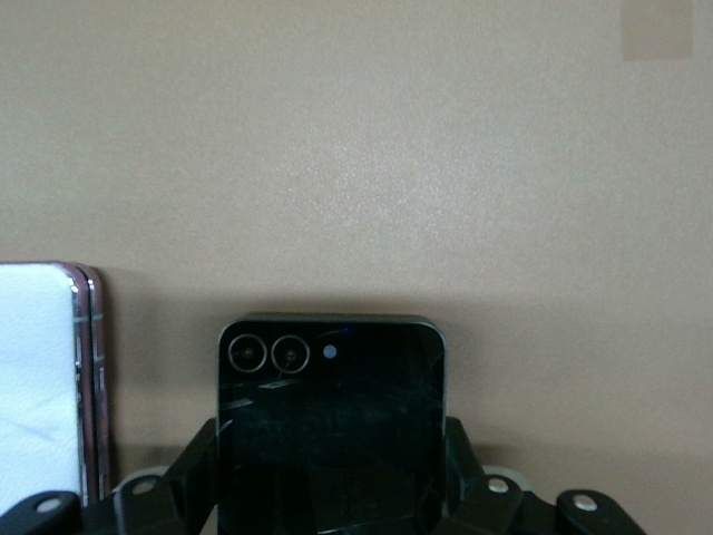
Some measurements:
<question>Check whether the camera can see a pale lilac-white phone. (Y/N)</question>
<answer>Y.</answer>
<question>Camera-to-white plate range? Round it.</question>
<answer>Can't see any white plate.</answer>
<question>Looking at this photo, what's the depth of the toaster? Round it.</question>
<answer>Not in this picture.</answer>
